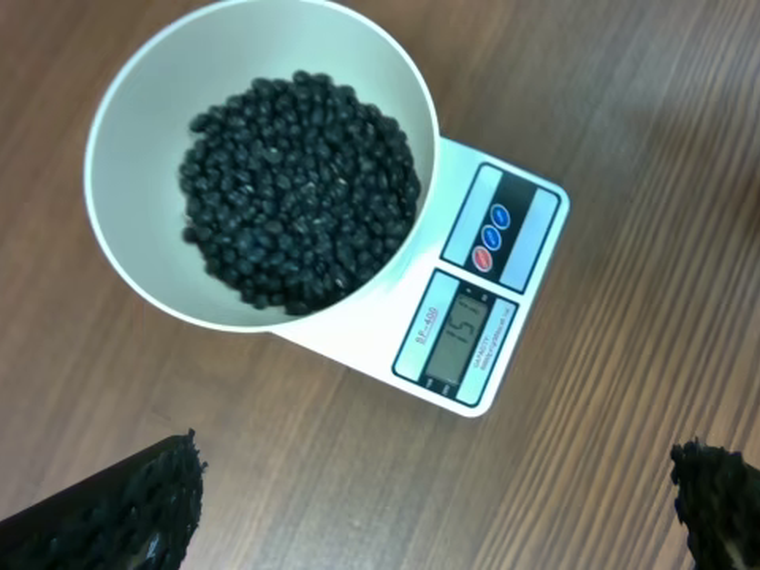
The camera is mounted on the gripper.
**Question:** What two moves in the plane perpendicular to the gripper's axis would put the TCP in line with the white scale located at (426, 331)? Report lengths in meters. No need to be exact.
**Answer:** Left: 0.01 meters, down: 0.08 meters.

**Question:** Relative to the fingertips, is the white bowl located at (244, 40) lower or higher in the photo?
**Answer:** Higher.

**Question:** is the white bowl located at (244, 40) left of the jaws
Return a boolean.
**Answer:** True

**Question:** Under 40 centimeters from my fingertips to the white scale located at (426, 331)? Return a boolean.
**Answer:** True

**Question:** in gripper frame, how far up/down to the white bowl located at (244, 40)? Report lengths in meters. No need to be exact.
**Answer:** Up: 0.07 meters.

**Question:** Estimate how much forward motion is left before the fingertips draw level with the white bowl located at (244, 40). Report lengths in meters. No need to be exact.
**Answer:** 0.22 meters.

